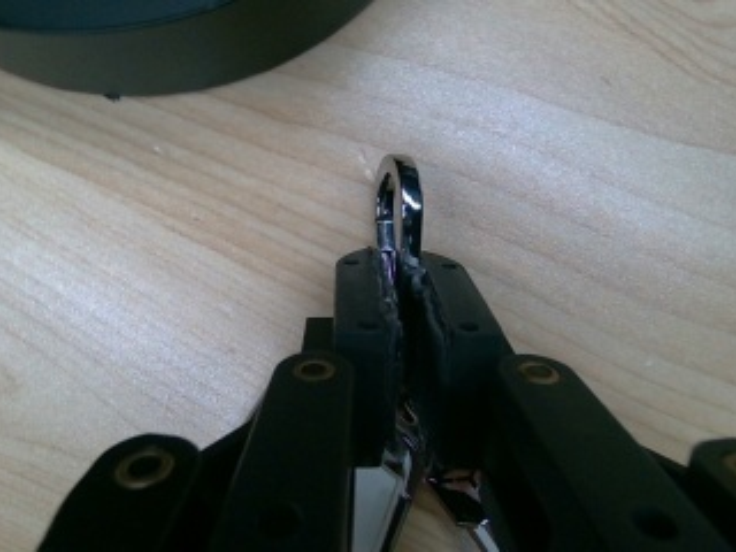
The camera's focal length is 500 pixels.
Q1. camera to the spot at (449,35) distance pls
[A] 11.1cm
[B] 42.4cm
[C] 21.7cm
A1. [A] 11.1cm

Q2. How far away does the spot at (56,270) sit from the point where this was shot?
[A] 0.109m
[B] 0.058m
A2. [A] 0.109m

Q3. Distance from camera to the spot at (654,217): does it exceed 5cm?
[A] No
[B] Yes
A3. [B] Yes

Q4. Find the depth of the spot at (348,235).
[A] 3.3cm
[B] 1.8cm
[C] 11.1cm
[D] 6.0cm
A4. [C] 11.1cm

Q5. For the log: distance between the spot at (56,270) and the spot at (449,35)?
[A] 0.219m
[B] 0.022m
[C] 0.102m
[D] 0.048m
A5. [C] 0.102m

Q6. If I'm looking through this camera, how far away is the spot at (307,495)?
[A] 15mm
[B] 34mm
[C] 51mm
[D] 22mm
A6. [C] 51mm

